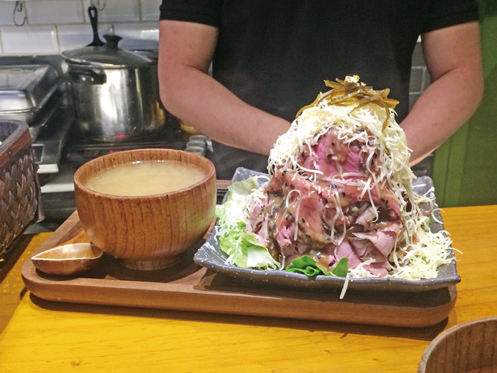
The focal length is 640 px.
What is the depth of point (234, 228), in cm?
67.6
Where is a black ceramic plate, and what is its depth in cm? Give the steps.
Pixel: (330, 282)
Edge pixels: (193, 258), (455, 264)
Span in pixels = √((455 - 193)² + (264 - 258)²) = 262 px
Physical span ≈ 23.3 cm
Depth = focal length × physical span / span in pixels = 640 × 23.3 / 262 = 56.9 cm
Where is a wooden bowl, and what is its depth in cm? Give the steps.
Pixel: (146, 215)
Edge pixels: (78, 213), (213, 210)
Span in pixels = √((213 - 78)² + (213 - 210)²) = 135 px
Physical span ≈ 12.4 cm
Depth = focal length × physical span / span in pixels = 640 × 12.4 / 135 = 58.8 cm
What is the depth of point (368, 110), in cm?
60.9
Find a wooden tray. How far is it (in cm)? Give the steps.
Pixel: (229, 294)
Edge pixels: (21, 273), (446, 314)
Span in pixels = √((446 - 21)² + (314 - 273)²) = 427 px
Physical span ≈ 38.3 cm
Depth = focal length × physical span / span in pixels = 640 × 38.3 / 427 = 57.4 cm
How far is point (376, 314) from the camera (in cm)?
55.6
